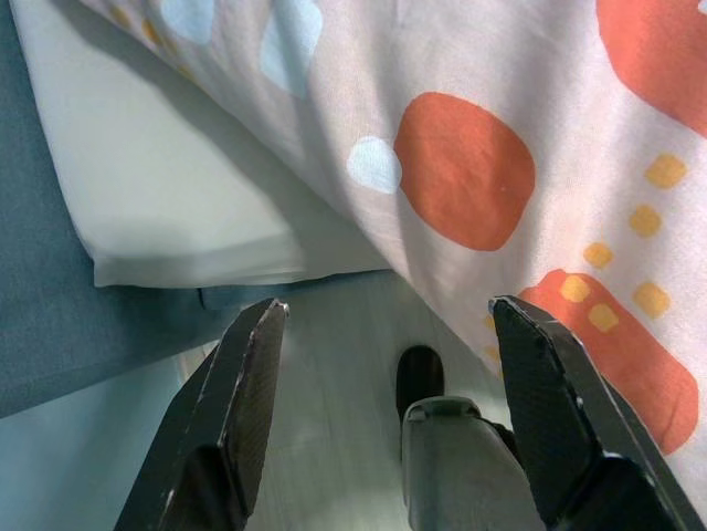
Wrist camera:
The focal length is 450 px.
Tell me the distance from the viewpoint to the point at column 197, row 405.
Maybe 7.5 cm.
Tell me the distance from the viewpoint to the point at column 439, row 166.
Maybe 17.6 cm.
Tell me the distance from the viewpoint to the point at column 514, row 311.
Maybe 10.2 cm.
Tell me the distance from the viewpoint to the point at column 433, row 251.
Maybe 20.0 cm.
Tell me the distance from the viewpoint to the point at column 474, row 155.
Maybe 16.5 cm.
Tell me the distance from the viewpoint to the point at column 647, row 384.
Maybe 13.8 cm.
